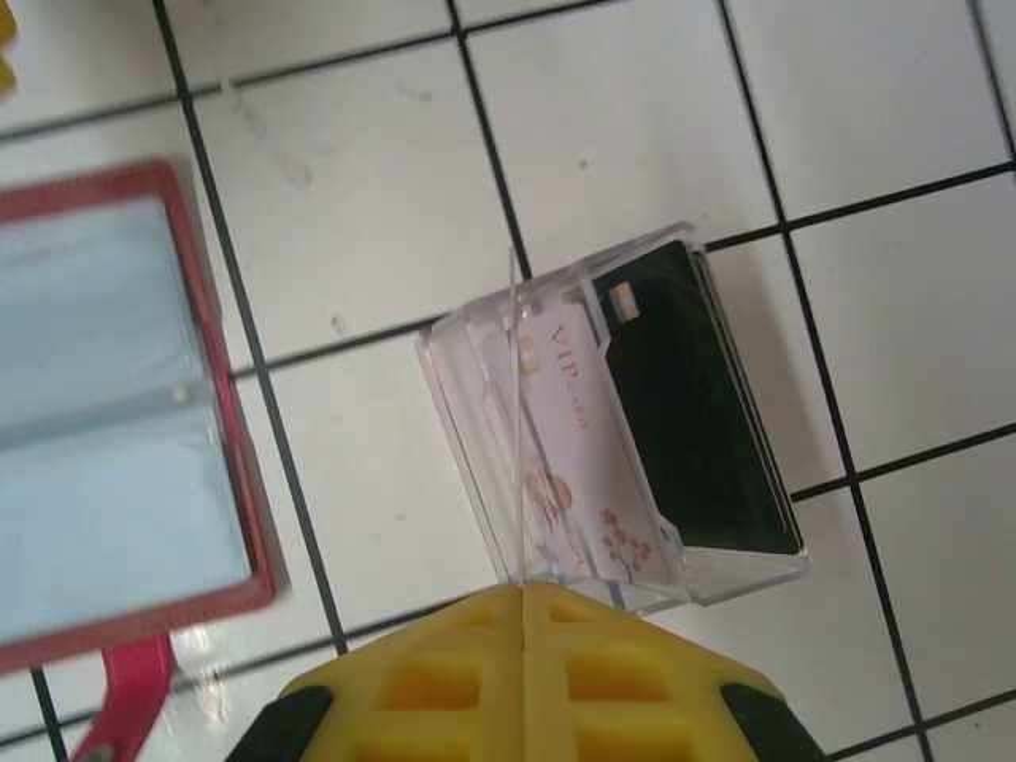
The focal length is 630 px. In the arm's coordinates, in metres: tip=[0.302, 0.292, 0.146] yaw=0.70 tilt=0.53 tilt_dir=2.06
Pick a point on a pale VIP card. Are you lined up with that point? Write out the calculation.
Pale VIP card: pixel (588, 492)
Where the gripper would land: (473, 505)
Gap right in the picture ≈ 0.034 m
Gap up in the picture ≈ 0.008 m
Picture right, in the arm's axes = (cos(yaw), sin(yaw)) = (cos(0.70), sin(0.70)) = (0.765, 0.644)
Picture up, in the arm's axes = (-sin(yaw), cos(yaw)) = (-0.644, 0.765)
Move = gap right · picture right + gap up · picture up = 0.034 · (0.765, 0.644) + 0.008 · (-0.644, 0.765) = (0.021, 0.028) m
Target = tip + move = (0.302, 0.292) + (0.021, 0.028) = (0.323, 0.320) m
Distance to move = √(0.021² + 0.028²) = 0.035 m
Lined up (within 0.02 m)? 0.035 ≥ 0.02, so no
